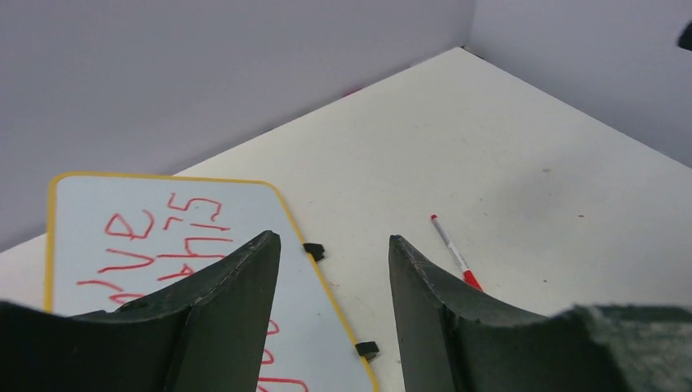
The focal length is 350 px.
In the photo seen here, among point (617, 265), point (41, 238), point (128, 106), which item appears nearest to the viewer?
point (617, 265)

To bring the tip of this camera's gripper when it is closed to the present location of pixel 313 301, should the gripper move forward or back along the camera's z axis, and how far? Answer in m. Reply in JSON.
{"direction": "forward", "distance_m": 0.273}

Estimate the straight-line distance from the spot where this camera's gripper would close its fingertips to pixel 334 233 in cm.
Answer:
38.6

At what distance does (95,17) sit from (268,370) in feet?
1.549

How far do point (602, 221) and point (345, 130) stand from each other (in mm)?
445

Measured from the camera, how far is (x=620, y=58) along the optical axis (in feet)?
2.000

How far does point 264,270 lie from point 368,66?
0.698 m

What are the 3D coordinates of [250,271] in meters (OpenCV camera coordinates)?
(-0.029, 0.022, 0.108)

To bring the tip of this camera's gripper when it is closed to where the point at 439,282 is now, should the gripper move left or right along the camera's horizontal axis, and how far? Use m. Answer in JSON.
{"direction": "right", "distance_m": 0.030}

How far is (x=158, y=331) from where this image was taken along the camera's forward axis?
0.188 ft

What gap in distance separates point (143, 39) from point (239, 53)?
0.141m

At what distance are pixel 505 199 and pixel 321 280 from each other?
315 millimetres

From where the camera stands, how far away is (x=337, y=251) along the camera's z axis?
0.514m

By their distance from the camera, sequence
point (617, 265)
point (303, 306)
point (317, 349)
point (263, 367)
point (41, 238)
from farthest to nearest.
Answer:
point (41, 238), point (617, 265), point (303, 306), point (317, 349), point (263, 367)

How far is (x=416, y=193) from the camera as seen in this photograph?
0.572 meters

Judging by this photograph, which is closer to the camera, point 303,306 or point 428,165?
point 303,306

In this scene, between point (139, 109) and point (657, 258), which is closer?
point (657, 258)

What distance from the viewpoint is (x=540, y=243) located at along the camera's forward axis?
498mm

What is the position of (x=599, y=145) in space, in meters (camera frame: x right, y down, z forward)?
(0.445, -0.095, 0.608)

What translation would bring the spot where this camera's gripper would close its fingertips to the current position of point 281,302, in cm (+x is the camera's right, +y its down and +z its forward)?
(-6.6, 9.9, 25.1)

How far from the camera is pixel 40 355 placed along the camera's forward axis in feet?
0.130

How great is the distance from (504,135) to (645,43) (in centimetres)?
25.3

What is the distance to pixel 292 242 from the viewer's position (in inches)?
19.05

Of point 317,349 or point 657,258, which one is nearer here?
point 317,349

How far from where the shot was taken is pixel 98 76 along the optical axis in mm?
482

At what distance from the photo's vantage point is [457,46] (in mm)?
861

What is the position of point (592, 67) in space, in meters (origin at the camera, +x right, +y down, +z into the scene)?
(0.467, -0.249, 0.654)
